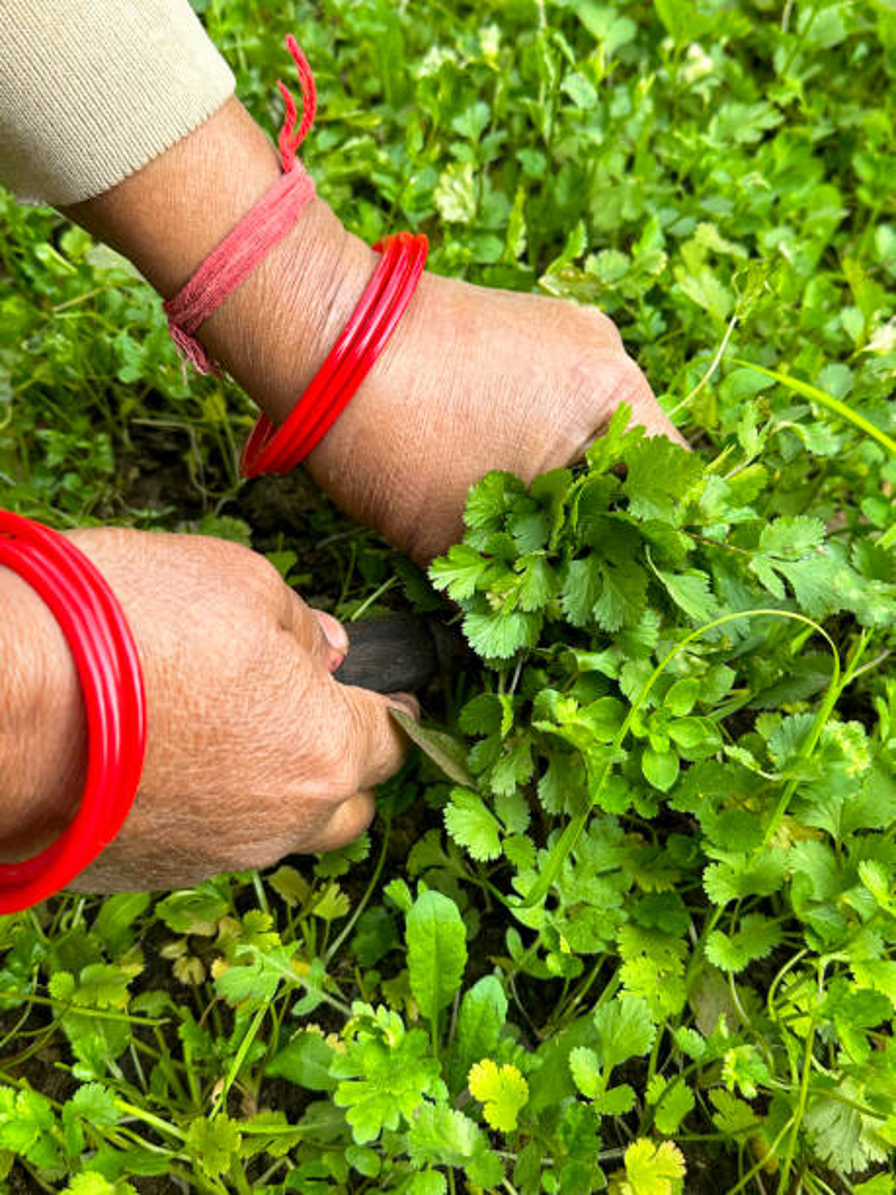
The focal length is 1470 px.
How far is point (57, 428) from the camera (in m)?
0.525
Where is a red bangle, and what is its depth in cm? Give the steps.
Position in the image: (342, 360)
Edges: (256, 475), (426, 239)
Size in the image = sqrt((426 - 256)^2 + (475 - 239)^2) = 291 px
Real size: about 8.2 cm
Depth = focal length * real size / size in the image = 1470 * 8.2 / 291 = 41.4 cm
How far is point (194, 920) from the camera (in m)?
0.430
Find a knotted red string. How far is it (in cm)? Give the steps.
Position in the image: (250, 229)
Edges: (184, 358), (313, 77)
Size in the image = sqrt((313 - 184)^2 + (358 - 77)^2) = 309 px
Real size: about 8.6 cm
Depth = focal length * real size / size in the image = 1470 * 8.6 / 309 = 40.9 cm
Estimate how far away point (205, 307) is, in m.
0.414
